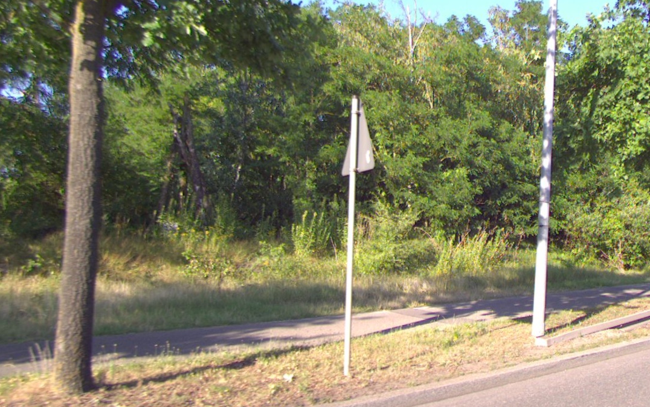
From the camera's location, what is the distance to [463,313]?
1070cm

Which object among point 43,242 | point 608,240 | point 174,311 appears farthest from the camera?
point 608,240

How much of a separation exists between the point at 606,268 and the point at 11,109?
19.1 metres

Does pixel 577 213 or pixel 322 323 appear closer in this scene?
pixel 322 323

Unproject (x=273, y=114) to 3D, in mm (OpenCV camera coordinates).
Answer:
(-1577, -2728, 20049)

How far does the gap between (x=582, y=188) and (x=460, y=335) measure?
16.6 metres

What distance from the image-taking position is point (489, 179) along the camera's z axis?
2051 cm

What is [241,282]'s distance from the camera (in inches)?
567

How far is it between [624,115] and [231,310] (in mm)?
7520

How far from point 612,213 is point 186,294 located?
17.7m

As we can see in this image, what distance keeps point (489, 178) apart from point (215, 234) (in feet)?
30.7

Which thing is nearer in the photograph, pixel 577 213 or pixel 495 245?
pixel 495 245

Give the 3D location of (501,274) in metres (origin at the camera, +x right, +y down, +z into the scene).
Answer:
(4.91, 1.90, 16.16)

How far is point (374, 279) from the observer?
1451cm

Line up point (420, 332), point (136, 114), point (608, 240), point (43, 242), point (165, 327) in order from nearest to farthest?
point (420, 332)
point (165, 327)
point (43, 242)
point (608, 240)
point (136, 114)

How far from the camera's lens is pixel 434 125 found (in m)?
19.8

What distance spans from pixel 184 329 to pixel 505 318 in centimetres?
519

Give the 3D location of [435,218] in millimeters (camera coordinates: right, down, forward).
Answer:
(3786, 475, 20273)

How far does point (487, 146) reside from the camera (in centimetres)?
2218

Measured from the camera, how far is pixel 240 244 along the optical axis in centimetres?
1804

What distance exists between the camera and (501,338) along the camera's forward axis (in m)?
8.13

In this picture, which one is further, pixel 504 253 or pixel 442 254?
pixel 504 253

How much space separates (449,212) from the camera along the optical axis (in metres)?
20.0
